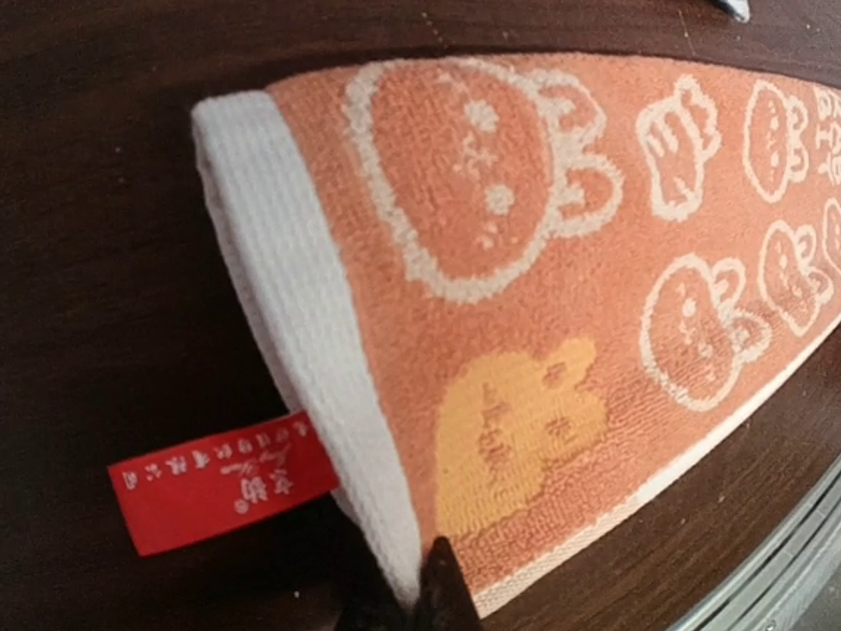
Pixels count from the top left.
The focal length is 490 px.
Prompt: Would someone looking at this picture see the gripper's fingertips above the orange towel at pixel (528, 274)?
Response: No.

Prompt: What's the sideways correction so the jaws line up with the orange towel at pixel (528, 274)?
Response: 26 mm to the right.

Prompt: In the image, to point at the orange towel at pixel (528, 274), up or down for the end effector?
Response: Up.

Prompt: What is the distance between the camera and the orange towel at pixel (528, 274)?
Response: 109 mm.

